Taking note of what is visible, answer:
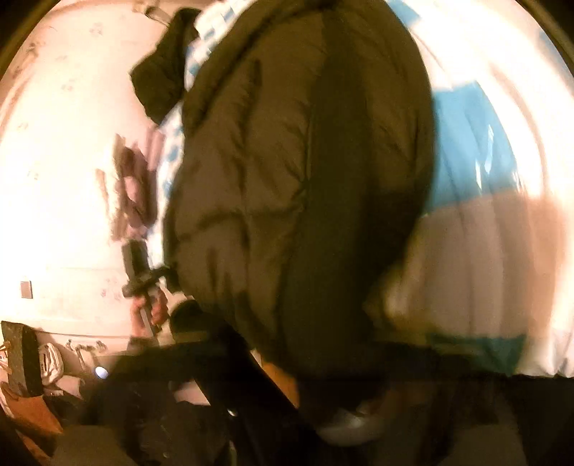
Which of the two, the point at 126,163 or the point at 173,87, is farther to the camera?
the point at 173,87

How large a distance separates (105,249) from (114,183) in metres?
0.334

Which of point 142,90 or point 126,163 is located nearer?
point 126,163

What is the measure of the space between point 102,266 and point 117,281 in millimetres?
93

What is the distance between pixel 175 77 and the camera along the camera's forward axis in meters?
0.663

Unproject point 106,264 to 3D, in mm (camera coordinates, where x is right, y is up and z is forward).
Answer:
(-748, -99, 670)

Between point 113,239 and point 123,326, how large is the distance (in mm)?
375

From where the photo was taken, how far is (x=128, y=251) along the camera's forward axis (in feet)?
1.233

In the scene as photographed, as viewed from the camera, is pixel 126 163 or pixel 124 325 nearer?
pixel 126 163

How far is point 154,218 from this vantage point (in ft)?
1.901

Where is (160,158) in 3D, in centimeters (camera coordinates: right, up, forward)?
(-40.8, 25.9, 58.3)

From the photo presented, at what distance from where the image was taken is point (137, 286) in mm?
361

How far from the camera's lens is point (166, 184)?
54.4 centimetres

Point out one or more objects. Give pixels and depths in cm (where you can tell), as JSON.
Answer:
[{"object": "bed cover", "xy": [484, 179]}, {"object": "dark garment", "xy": [161, 72], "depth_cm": 63.5}]

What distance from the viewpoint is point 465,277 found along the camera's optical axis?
0.239 ft

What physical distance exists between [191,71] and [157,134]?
0.949 feet

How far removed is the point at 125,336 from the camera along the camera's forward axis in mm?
679

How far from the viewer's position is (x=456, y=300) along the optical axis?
0.246 feet
